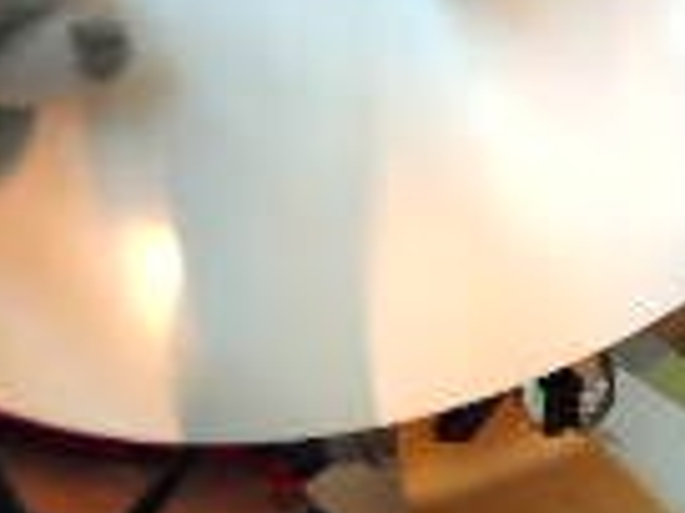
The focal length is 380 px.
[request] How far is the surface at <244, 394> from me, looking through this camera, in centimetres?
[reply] Somewhere near 17.5cm.
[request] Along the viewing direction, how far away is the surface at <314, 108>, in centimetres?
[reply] 13.2cm.
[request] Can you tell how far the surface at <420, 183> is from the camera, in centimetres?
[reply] Roughly 14.8cm.
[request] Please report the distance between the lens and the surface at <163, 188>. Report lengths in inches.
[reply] 5.4in.
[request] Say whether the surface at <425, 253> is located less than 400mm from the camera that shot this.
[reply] Yes.
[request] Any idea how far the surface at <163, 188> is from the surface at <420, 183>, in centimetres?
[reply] Straight line: 9.9cm.
